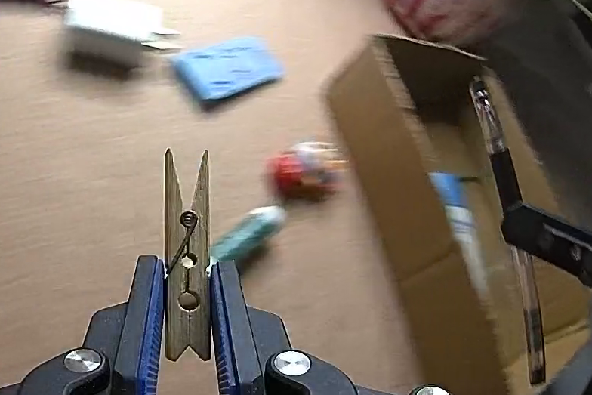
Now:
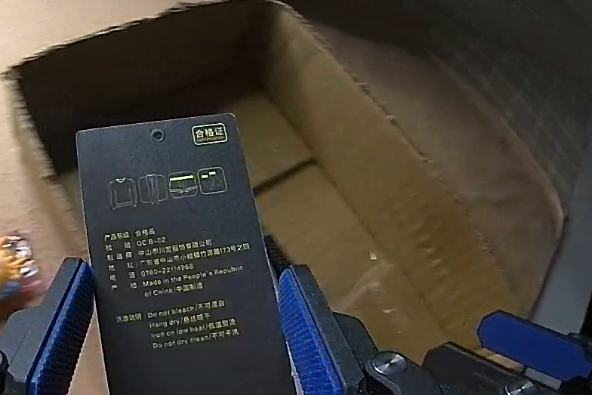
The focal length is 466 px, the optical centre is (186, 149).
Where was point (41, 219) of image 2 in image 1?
[339, 144]
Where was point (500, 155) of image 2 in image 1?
hidden
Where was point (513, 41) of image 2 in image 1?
[581, 164]
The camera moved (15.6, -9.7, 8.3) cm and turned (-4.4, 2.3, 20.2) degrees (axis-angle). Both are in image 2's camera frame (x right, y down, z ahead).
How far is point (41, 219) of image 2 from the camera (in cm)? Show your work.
Same point in image 1: (339, 144)
Lens distortion: too large to triangulate
Estimated depth ≈ 23.2 cm
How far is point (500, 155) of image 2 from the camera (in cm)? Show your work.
Same point in image 1: hidden, so can't triangulate
Estimated depth ≈ 35.2 cm
